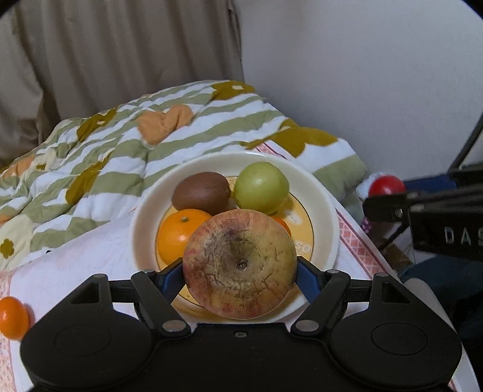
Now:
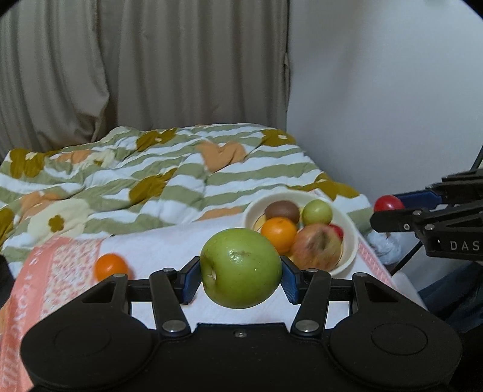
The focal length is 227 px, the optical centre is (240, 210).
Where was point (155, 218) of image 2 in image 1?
[86, 220]
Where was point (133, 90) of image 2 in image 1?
[67, 78]
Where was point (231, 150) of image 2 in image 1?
[173, 115]
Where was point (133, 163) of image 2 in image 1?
[74, 156]
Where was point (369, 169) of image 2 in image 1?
[346, 108]
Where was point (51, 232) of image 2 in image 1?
[4, 259]
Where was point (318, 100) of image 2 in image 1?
[272, 39]
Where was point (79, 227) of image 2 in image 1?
[26, 246]
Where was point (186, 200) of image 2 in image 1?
[119, 188]
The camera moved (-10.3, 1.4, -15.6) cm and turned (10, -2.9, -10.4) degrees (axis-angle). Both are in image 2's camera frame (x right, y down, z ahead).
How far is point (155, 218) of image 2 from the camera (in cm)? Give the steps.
Match in image 1: (86, 220)
Lens distortion: too large to triangulate
Estimated depth ≈ 60.9 cm
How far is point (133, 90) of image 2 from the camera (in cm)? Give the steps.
Match in image 1: (67, 78)
Lens distortion: too large to triangulate
Estimated depth ≈ 107.9 cm
